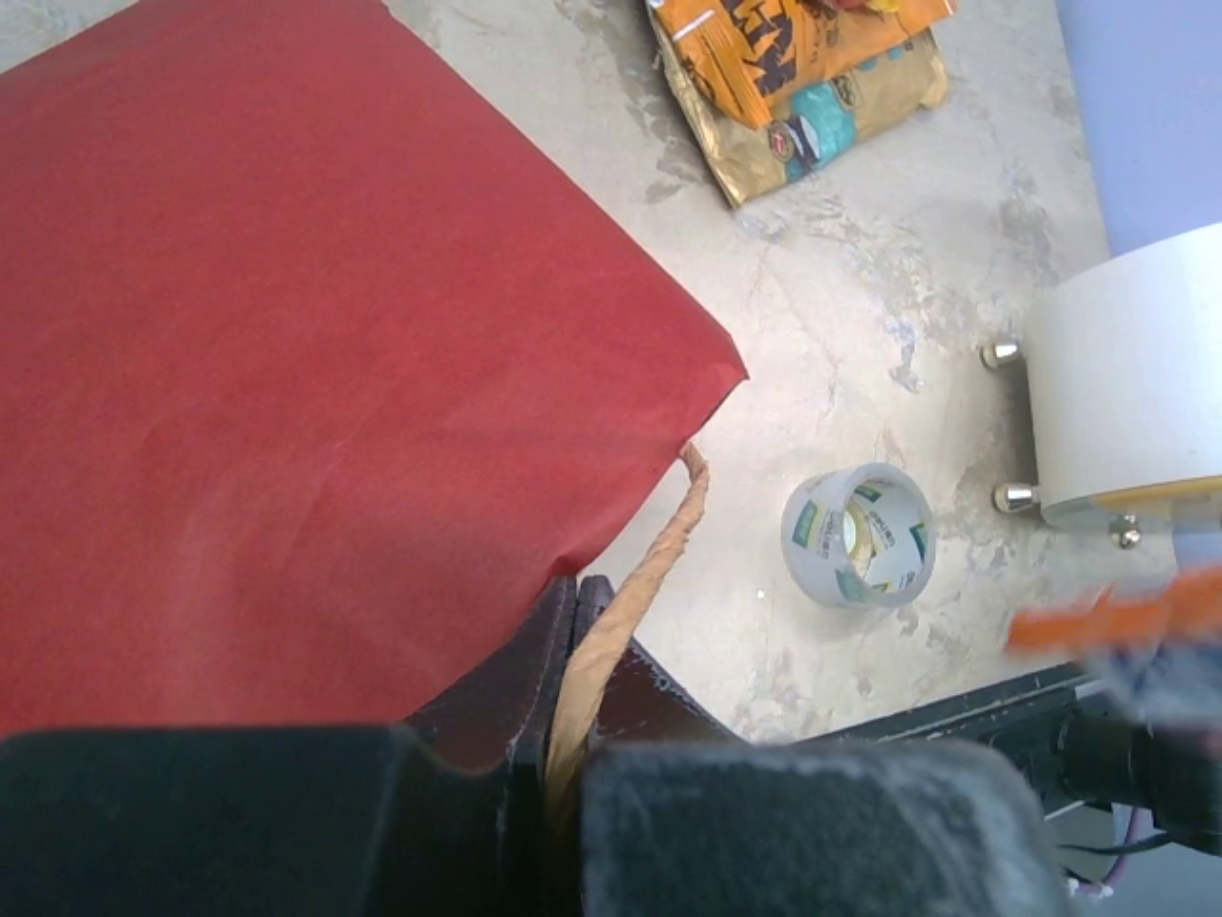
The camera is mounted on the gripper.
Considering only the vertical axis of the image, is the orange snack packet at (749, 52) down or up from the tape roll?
up
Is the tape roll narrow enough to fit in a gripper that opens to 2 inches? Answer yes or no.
no
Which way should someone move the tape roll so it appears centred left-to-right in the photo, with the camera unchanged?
left
